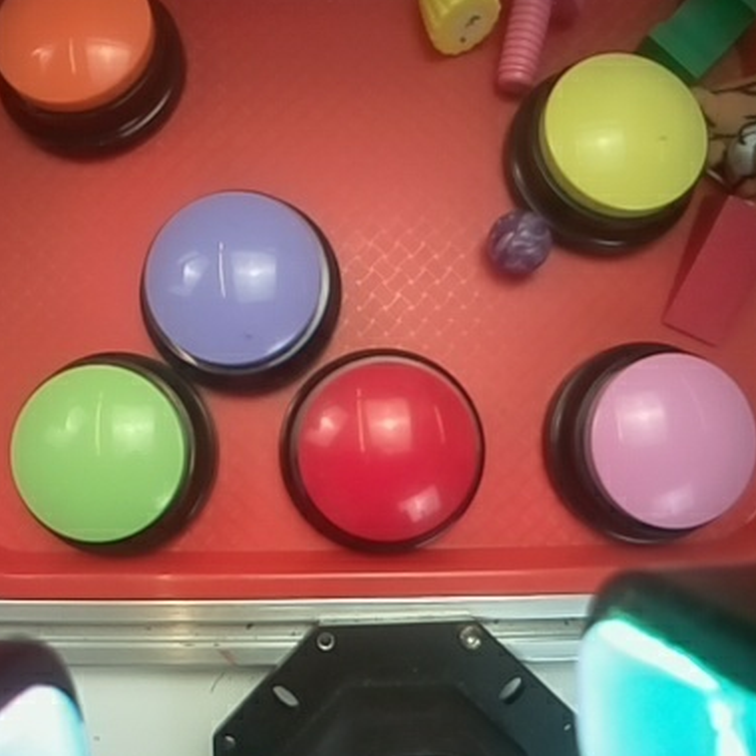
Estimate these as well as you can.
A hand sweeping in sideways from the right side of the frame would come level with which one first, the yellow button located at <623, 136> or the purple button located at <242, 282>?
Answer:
the yellow button
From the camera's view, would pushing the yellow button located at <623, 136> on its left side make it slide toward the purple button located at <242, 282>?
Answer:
no
